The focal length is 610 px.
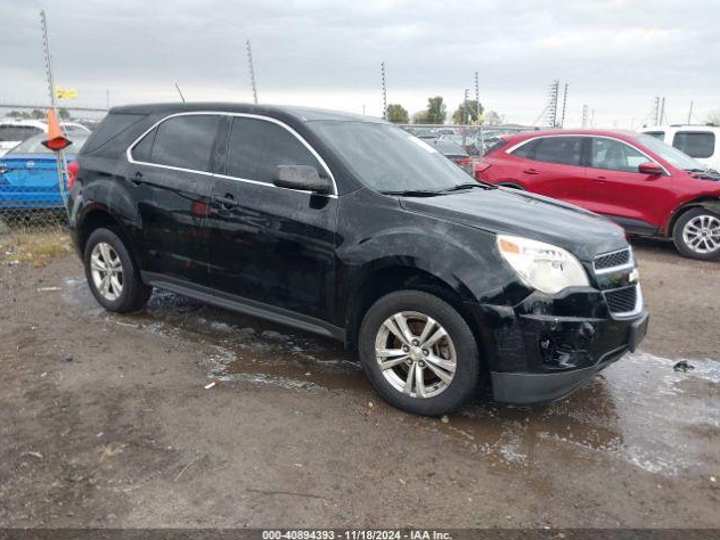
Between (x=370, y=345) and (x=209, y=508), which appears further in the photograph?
(x=370, y=345)

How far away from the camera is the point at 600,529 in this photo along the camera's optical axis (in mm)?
2695

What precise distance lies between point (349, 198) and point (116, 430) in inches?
75.2

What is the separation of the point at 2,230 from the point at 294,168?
282 inches

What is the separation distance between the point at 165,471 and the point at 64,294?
3.76 m

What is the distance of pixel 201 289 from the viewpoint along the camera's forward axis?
182 inches

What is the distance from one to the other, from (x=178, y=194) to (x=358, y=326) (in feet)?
5.85

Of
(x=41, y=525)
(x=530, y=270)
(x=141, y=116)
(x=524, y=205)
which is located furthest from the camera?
(x=141, y=116)

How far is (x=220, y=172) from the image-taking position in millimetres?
4424

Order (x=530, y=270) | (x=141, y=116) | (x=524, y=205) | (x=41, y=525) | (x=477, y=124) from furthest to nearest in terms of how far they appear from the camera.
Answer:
(x=477, y=124) → (x=141, y=116) → (x=524, y=205) → (x=530, y=270) → (x=41, y=525)

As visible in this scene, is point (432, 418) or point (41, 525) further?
point (432, 418)

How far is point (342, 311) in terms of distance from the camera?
3875 mm

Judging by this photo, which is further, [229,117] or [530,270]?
[229,117]

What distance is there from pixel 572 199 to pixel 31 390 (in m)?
7.43

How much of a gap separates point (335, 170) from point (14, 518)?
8.31ft

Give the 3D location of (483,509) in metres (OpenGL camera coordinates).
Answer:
(0.57, -1.10, -2.81)

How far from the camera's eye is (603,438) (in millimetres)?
3501

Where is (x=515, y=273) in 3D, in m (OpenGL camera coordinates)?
(0.83, -0.02, -3.28)

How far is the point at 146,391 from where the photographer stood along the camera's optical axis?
3928 millimetres

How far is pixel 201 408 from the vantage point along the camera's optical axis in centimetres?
371

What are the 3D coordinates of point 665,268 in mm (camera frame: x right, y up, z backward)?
(3923, 22, -7821)

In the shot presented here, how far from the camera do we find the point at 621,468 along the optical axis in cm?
318

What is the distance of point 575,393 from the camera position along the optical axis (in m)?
4.08
